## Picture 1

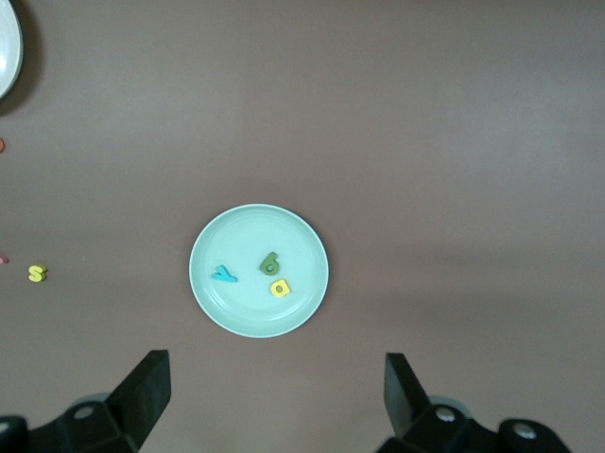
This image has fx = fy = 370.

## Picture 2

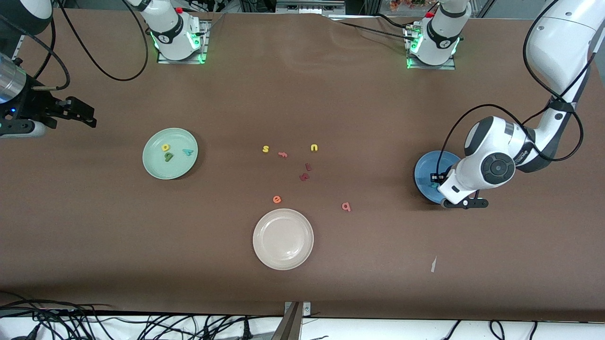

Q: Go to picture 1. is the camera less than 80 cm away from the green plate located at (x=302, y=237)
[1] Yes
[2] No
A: [1]
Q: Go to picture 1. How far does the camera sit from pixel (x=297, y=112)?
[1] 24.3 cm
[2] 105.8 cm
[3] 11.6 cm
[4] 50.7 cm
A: [4]
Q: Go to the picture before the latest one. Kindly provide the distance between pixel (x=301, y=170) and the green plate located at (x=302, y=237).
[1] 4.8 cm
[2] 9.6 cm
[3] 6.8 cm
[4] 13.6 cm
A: [2]
